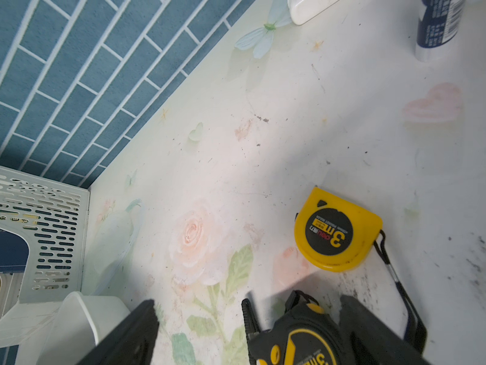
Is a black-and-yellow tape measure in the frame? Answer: Yes.
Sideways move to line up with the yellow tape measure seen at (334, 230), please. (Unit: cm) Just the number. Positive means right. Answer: 7.0
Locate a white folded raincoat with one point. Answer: No white folded raincoat in this image.
